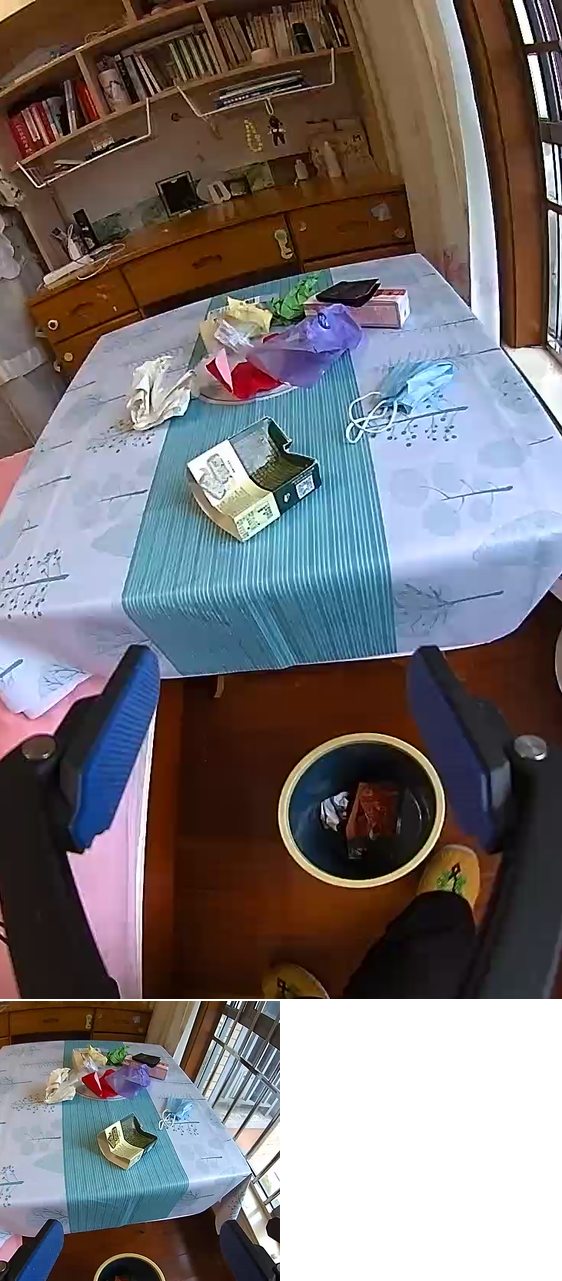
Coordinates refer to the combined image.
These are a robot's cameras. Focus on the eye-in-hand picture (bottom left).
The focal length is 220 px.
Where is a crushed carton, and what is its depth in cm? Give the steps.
Position in the image: (127, 1146)
Endpoints: (109, 1125), (140, 1157)
Size in the image = √((140 − 109)² + (1157 − 1125)²) = 45 px
Actual size ≈ 8.0 cm
Distance from the camera = focal length × actual size / size in the image = 220 × 8.0 / 45 = 39.1 cm
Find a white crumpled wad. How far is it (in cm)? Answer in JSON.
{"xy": [59, 1087], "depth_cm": 46.6}
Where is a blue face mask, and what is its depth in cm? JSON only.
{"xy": [177, 1112], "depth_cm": 52.1}
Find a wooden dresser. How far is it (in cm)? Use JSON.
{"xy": [50, 1023], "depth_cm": 96.9}
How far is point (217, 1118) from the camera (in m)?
0.575
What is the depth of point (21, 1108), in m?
0.445
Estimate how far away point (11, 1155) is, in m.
0.365
